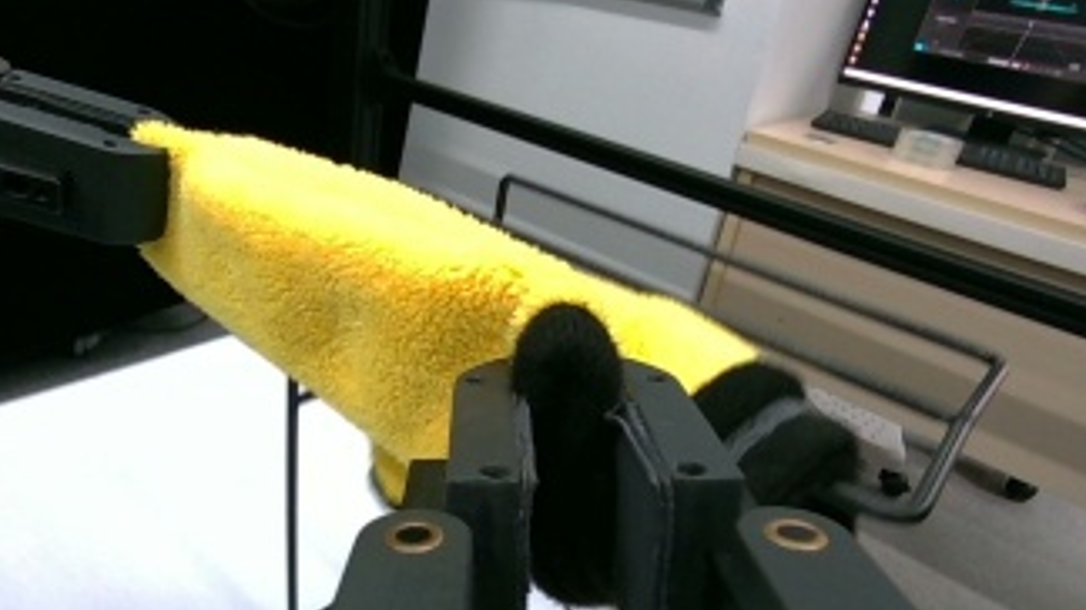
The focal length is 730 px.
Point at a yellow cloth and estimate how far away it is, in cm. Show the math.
Pixel: (373, 289)
Edges: (364, 430), (458, 208)
Span in pixels = √((458 - 364)² + (430 - 208)²) = 241 px
Actual span ≈ 5.0 cm
Distance from the camera = focal length · actual span / span in pixels = 730 · 5.0 / 241 = 15.1 cm
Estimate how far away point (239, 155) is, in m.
0.163
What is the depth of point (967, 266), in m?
0.875
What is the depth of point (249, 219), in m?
0.153
